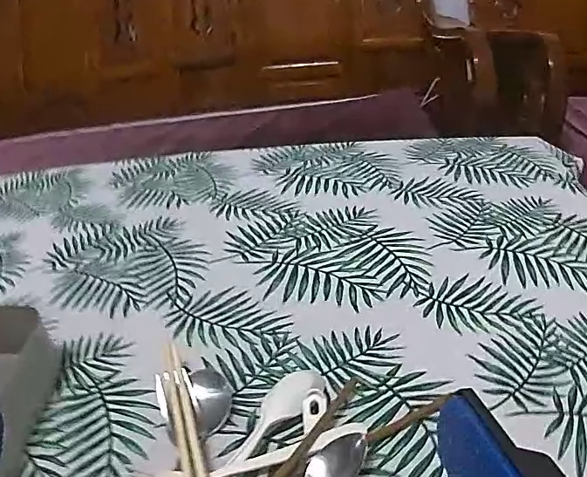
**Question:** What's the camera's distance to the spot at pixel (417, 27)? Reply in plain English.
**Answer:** The depth is 128.6 cm.

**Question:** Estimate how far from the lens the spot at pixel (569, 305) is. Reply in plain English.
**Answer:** 41.1 cm, roughly.

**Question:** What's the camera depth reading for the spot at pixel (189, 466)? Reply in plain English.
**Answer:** About 29.4 cm from the camera.

